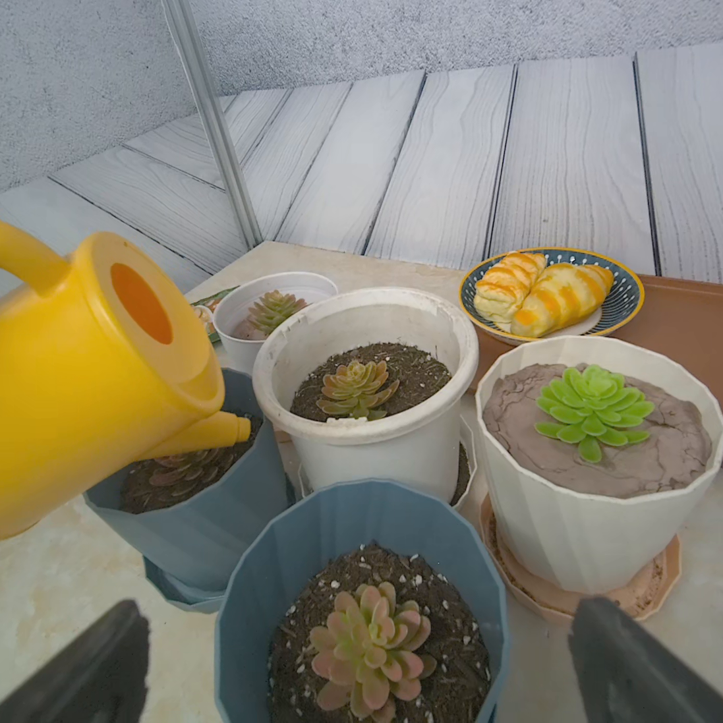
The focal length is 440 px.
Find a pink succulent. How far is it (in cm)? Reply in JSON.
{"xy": [368, 645], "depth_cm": 21.8}
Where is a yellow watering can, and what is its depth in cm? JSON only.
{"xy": [28, 398], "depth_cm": 17.3}
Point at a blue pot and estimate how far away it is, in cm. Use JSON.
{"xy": [193, 520], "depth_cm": 27.7}
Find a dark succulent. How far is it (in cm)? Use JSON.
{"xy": [180, 470], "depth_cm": 31.6}
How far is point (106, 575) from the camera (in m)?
0.381
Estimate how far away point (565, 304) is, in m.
0.458
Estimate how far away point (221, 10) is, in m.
0.732
